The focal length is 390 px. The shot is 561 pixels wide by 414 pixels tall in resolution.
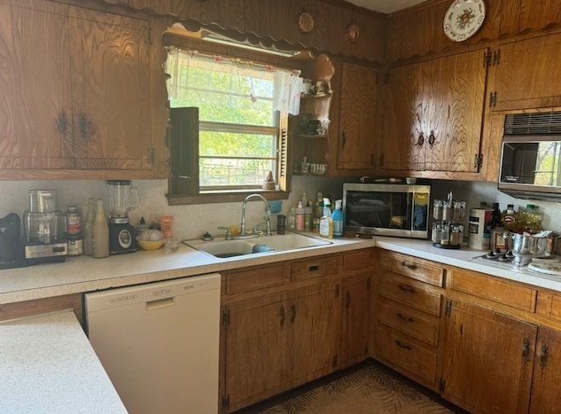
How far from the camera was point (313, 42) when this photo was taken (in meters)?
2.51

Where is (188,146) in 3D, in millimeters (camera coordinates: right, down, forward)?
(-585, -382, 2444)

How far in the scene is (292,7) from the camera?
7.85 ft

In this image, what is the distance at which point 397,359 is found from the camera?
2.64 meters

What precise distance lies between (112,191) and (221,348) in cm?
106

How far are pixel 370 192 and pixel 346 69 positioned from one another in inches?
35.3

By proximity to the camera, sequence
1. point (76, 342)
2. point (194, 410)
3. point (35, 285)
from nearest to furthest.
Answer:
point (76, 342) < point (35, 285) < point (194, 410)

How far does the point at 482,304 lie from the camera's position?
2.15m

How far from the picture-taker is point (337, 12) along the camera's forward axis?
2602 mm

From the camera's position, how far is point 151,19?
195 cm

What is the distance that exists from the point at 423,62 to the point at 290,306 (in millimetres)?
1913

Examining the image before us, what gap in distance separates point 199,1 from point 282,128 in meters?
1.13

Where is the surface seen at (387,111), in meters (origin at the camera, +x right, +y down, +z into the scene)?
(0.82, -0.73, 2.95)

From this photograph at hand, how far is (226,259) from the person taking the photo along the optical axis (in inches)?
81.8

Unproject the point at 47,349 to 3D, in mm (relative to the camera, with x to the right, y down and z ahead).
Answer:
(-778, 476, 1287)

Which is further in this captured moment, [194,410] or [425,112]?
[425,112]

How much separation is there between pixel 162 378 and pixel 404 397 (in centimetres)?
154

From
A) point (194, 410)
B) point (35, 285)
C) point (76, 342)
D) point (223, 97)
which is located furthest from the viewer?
point (223, 97)

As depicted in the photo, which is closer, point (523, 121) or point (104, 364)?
point (104, 364)

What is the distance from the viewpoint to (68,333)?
1.42m

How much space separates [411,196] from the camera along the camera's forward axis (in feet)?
8.86

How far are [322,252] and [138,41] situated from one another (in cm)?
155

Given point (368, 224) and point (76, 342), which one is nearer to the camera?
point (76, 342)
